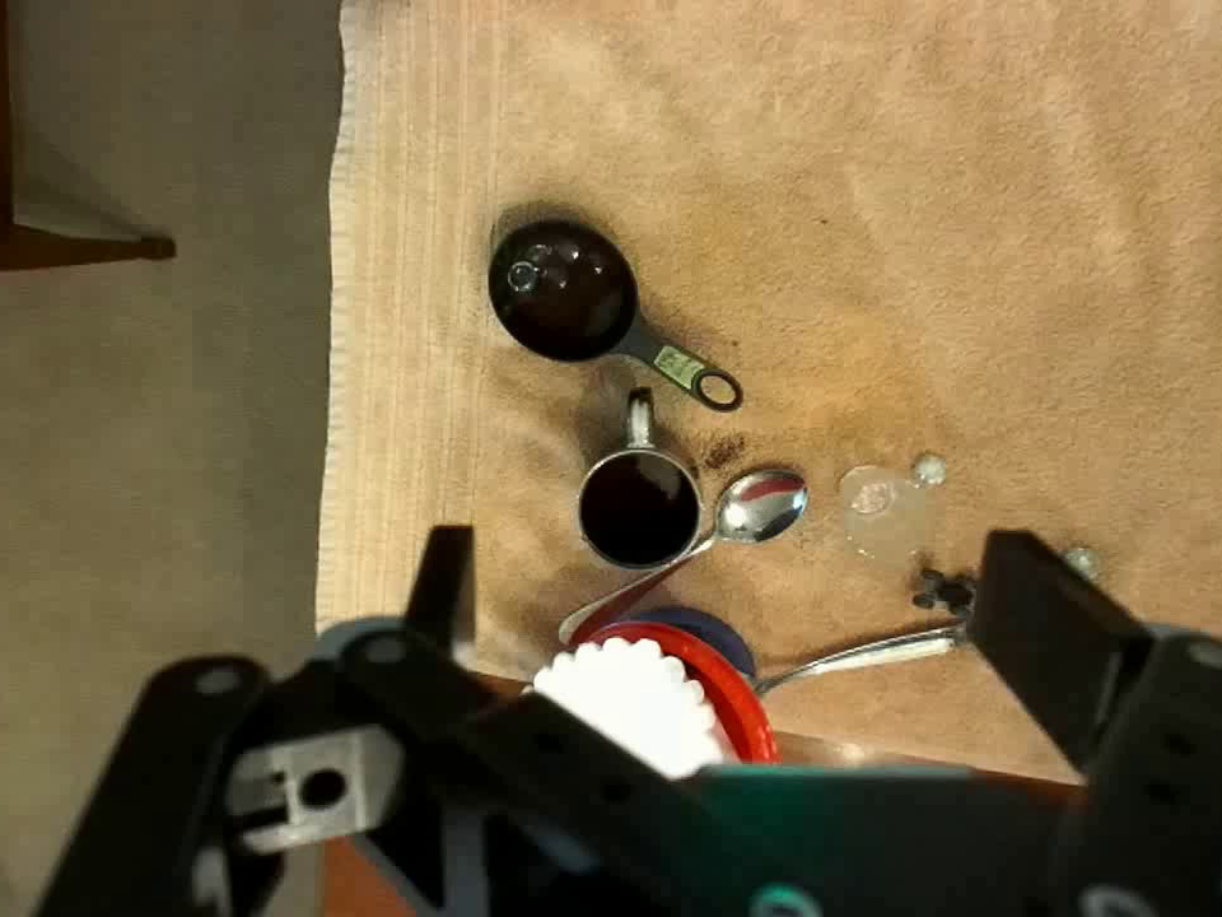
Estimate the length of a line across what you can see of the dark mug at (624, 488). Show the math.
Physical span ≈ 6.6 cm
Opposite edges: (578, 512), (679, 462)
Span in the image = √((679 − 578)² + (512 − 462)²) = 113 px
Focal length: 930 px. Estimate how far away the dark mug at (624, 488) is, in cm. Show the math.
Depth = focal length × physical span / span in the image = 930 × 6.6 / 113 = 54.3 cm
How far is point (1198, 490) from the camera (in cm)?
56.2
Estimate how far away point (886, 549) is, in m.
0.60
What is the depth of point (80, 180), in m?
1.46
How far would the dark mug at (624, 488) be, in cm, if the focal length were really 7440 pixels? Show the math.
Depth = focal length × physical span / span in the image = 7440 × 6.6 / 113 = 434.5 cm
